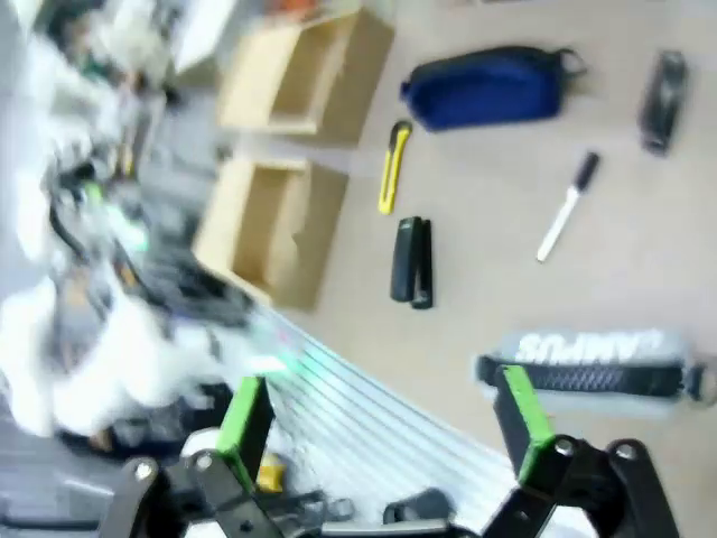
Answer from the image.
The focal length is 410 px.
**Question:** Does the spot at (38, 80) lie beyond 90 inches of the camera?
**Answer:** yes

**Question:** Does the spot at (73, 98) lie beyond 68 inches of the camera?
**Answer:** yes

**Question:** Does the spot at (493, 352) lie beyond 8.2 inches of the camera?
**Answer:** yes

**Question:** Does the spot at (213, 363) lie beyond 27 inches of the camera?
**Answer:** yes

